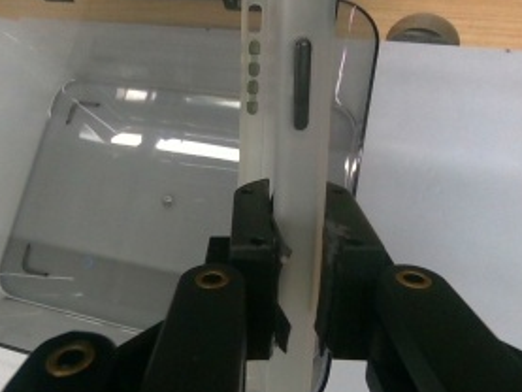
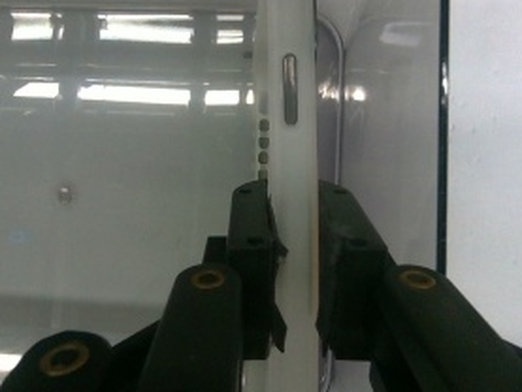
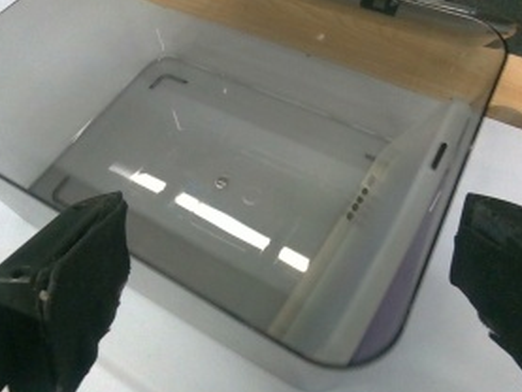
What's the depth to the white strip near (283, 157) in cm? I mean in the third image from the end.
7.9 cm
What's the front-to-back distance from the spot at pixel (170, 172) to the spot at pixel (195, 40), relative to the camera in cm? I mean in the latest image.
5.6 cm
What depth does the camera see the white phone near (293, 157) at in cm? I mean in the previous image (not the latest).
8.2 cm
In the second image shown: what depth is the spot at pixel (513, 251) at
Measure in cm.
16.6 cm
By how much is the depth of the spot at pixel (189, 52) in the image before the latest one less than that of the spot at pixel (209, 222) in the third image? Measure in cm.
7.5 cm
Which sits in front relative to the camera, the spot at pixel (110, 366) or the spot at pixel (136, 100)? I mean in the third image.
the spot at pixel (110, 366)
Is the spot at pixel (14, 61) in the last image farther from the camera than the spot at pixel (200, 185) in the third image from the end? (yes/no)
no
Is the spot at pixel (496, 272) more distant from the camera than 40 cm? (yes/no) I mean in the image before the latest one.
no
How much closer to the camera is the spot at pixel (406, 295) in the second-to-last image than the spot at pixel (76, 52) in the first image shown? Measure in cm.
23.8 cm
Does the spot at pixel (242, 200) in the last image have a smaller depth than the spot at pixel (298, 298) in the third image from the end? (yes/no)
no
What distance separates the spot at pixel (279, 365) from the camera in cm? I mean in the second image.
8.5 cm
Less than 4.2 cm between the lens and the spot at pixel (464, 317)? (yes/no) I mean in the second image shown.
no
